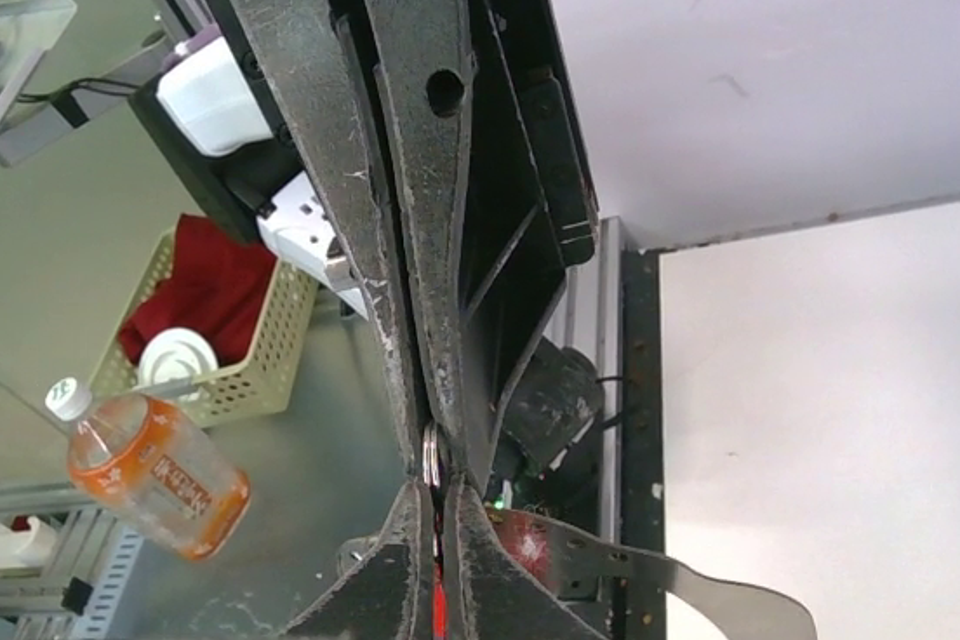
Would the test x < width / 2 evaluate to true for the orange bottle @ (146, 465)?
yes
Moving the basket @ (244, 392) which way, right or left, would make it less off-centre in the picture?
right
